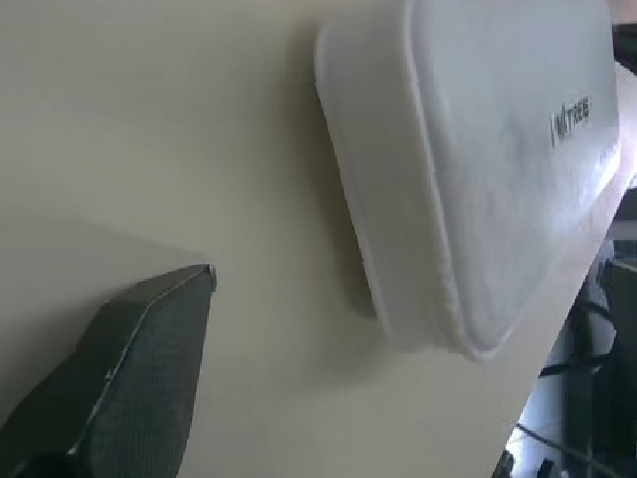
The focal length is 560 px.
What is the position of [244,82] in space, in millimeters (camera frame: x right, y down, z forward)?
(-14, -30, 107)

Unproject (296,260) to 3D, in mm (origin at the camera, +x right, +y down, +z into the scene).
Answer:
(-5, 5, 121)

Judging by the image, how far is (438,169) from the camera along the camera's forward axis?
10.3cm

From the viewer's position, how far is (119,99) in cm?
9.0

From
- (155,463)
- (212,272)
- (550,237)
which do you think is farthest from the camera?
(550,237)

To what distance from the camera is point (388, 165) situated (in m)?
0.11

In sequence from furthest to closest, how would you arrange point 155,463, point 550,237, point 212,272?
point 550,237 → point 212,272 → point 155,463

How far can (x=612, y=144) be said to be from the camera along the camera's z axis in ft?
0.69

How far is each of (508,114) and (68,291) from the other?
0.10 m

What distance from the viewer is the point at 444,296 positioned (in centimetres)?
11.2

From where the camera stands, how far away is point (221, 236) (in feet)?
0.35

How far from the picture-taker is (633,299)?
0.09m

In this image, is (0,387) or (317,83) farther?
(317,83)

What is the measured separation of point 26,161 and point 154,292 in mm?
27

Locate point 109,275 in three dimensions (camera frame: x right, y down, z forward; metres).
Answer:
(-0.034, 0.006, 0.091)

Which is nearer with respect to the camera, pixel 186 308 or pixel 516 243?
pixel 186 308

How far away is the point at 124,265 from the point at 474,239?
0.07 meters

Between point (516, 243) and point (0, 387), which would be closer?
point (0, 387)

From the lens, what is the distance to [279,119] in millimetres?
114

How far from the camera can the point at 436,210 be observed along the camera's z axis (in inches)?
4.12

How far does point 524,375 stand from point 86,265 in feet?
0.62

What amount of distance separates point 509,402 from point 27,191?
18.7cm

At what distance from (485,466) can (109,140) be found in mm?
171
